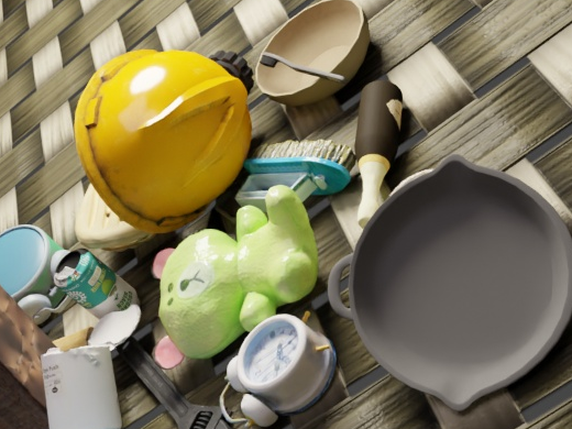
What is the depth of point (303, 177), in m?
1.071
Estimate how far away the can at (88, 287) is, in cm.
117.2
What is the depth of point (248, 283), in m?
0.979
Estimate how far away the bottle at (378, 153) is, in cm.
104.8
